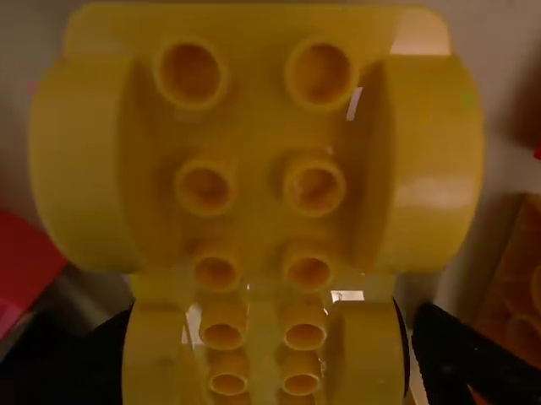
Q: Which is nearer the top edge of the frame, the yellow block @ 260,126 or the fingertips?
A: the yellow block @ 260,126
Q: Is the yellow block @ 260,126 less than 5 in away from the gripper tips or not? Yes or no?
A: yes
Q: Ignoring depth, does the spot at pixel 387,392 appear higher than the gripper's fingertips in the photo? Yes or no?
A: no
